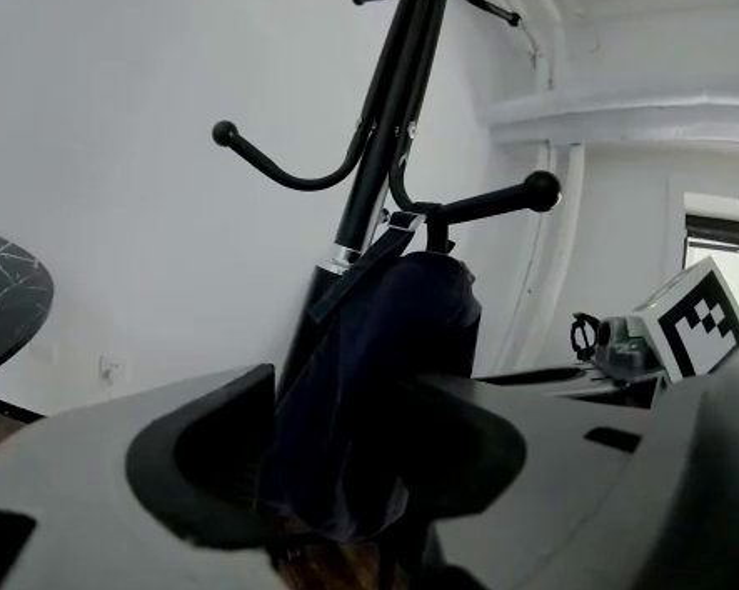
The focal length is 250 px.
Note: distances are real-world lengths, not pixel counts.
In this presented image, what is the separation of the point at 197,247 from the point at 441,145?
1.190m

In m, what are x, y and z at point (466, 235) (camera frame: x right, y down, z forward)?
(0.595, -0.343, 1.483)

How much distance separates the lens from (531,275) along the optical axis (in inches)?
51.61

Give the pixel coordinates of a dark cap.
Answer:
(379, 387)

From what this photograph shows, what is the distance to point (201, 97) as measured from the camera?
1.580ft

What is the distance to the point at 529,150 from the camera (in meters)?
1.353

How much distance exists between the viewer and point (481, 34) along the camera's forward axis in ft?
3.497

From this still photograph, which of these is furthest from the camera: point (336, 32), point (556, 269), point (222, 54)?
point (556, 269)

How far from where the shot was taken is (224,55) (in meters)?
0.464

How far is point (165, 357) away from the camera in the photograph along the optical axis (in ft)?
2.203

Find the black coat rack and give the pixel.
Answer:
[392, 104]

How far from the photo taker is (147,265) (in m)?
0.561

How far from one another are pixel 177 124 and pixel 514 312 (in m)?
1.705

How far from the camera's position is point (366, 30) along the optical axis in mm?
682

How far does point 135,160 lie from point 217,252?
0.369 metres

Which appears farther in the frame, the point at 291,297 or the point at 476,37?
the point at 476,37

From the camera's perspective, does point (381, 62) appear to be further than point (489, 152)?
No

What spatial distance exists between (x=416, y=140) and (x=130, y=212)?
3.769 feet

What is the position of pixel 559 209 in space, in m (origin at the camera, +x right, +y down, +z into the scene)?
(1.087, -0.429, 1.225)
